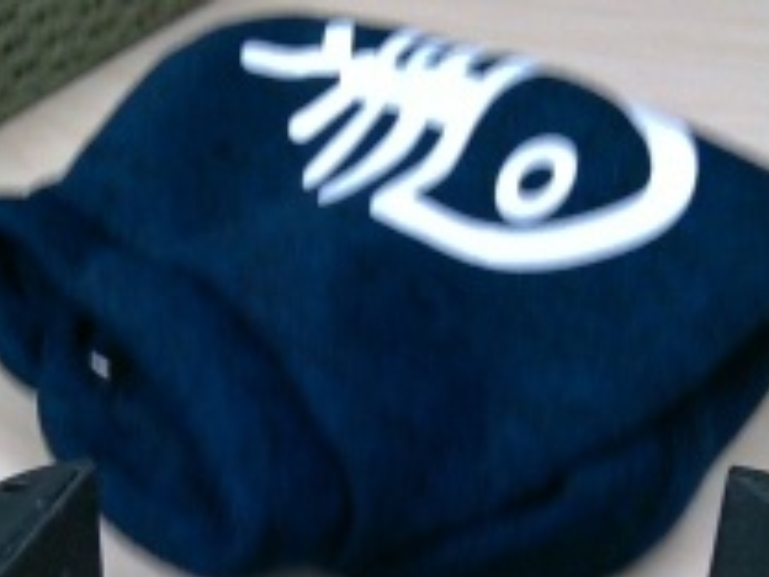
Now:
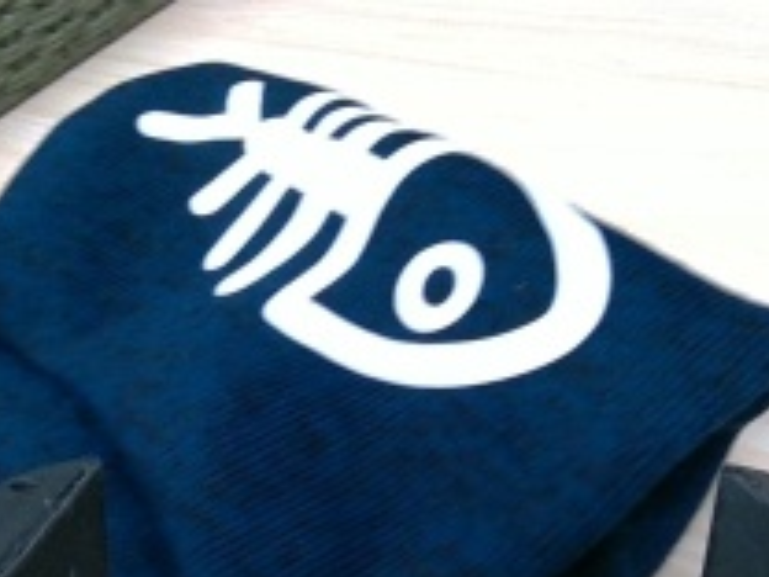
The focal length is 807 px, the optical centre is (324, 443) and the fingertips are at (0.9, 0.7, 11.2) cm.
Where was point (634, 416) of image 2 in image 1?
[723, 280]
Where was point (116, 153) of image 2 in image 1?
[220, 81]
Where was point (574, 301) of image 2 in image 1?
[666, 186]
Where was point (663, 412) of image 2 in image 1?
[750, 275]
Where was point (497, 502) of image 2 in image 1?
[597, 352]
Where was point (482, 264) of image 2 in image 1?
[576, 163]
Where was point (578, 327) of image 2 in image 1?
[670, 207]
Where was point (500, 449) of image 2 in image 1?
[597, 312]
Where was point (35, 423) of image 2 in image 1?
[154, 297]
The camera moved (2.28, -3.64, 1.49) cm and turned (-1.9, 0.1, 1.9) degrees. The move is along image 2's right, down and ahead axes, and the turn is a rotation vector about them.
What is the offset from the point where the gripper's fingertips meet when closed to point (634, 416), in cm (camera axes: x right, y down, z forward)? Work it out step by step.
In image 1: (723, 280)
Lens distortion: small
Corrected for the turn = (723, 280) rotated by (1.9, -0.1, -1.9) degrees = (718, 239)
Disparity in y = 239 - 416 = -177 px
Pixels from centre = 239 - 443 = -204 px
Depth = (focal length * move down - pixels from centre * move ahead) / disparity = (807 * (-3.64) - (-204) * 1.49) / (-177) = (-2937.48 - (-303.96)) / (-177) = -2633.52 / (-177) = 14.9 cm
Right of the camera = (x - centre x) * depth / focal length = (634 - 324) * 14.9 / 807 = 5.7 cm
Down from the camera = (y - centre y) * depth / focal length = (416 - 443) * 14.9 / 807 = -0.5 cm
Offset = (right, down, depth) - fingertips = (5.7, -0.5, 14.9) - (0.9, 0.7, 11.2) = (4.8, -1.2, 3.7) cm
Would the fingertips close on that exact spot? no
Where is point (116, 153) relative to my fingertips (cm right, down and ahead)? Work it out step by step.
In image 1: (220, 81)
Lens distortion: small
Corrected for the turn = (220, 81) rotated by (1.9, -0.1, -1.9) degrees = (204, 52)
Disparity in y = 52 - 153 = -101 px
Pixels from centre = 52 - 443 = -391 px
Depth = (focal length * move down - pixels from centre * move ahead) / disparity = (807 * (-3.64) - (-391) * 1.49) / (-101) = (-2937.48 - (-582.59)) / (-101) = -2354.89 / (-101) = 23.3 cm
Right of the camera = (x - centre x) * depth / focal length = (116 - 324) * 23.3 / 807 = -6.0 cm
Down from the camera = (y - centre y) * depth / focal length = (153 - 443) * 23.3 / 807 = -8.4 cm
Offset = (right, down, depth) - fingertips = (-6.0, -8.4, 23.3) - (0.9, 0.7, 11.2) = (-6.9, -9.1, 12.1) cm
Would the fingertips close on that exact spot? no
